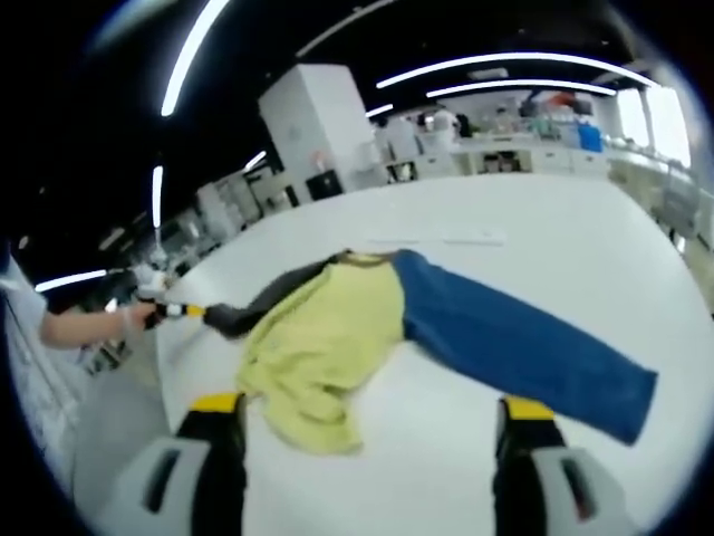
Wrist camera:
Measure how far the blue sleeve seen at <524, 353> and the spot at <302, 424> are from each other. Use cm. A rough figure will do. About 23 centimetres, straight-line.
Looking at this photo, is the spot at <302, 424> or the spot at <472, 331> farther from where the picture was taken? It would be the spot at <472, 331>.
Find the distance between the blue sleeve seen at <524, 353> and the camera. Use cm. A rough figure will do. I'd say 19 centimetres.
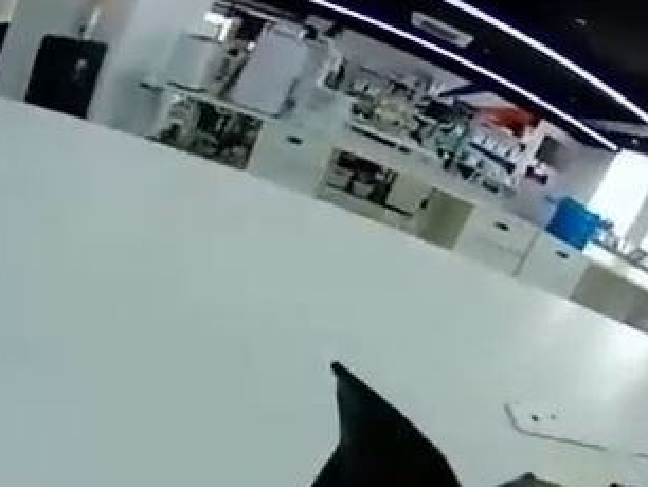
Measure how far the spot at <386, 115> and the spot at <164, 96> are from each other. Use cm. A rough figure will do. About 394 centimetres, straight-line.
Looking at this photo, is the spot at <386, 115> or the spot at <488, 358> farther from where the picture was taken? It would be the spot at <386, 115>.
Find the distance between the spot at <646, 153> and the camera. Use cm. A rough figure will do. I'd say 530 centimetres.
